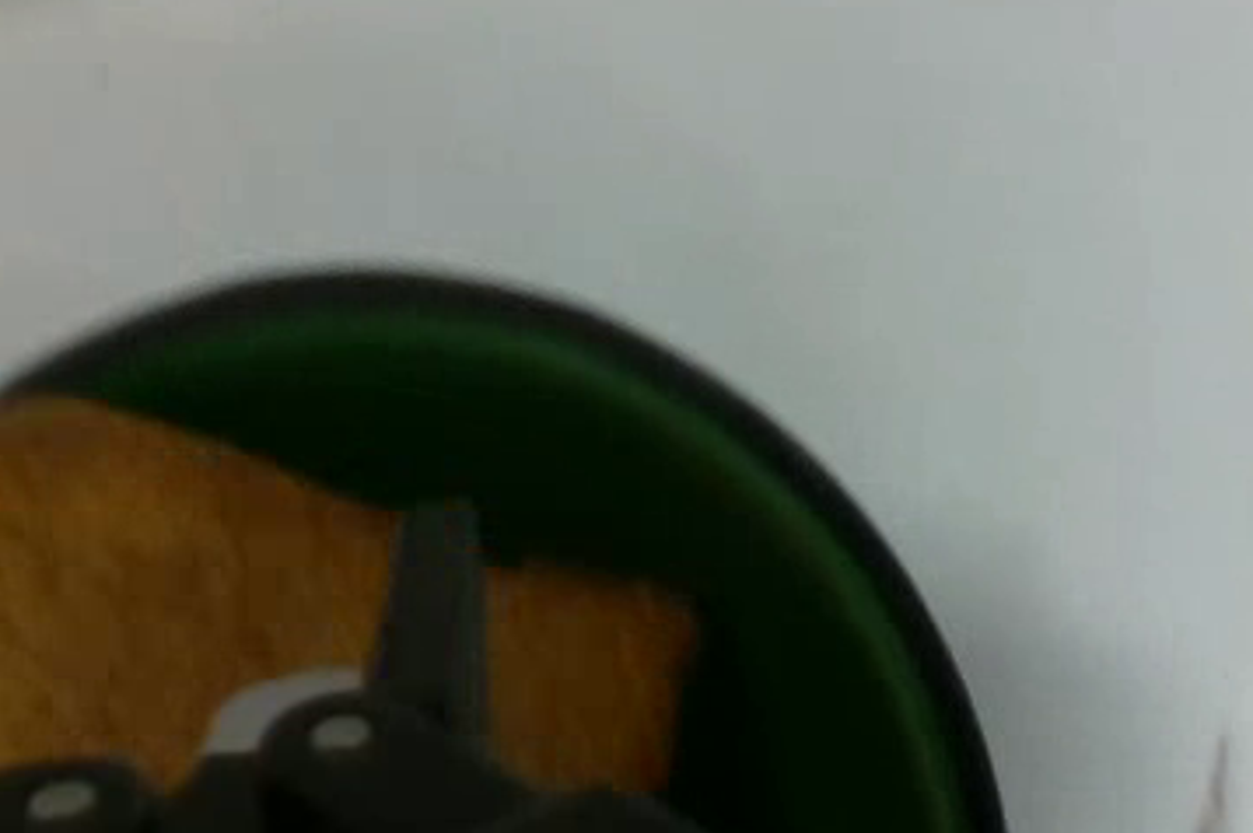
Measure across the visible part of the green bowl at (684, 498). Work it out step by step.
Real size ≈ 11.6 cm
Edges: (205, 294), (992, 771)
Apparent size = √((992 − 205)² + (771 − 294)²) = 920 px
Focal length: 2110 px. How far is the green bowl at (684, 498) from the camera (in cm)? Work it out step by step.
Distance from the camera = focal length × real size ÷ apparent size = 2110 × 11.6 ÷ 920 = 26.6 cm
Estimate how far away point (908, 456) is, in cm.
30.6
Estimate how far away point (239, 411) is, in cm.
26.7
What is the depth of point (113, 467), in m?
0.245
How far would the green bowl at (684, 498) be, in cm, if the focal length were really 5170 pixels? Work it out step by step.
Distance from the camera = focal length × real size ÷ apparent size = 5170 × 11.6 ÷ 920 = 65.2 cm
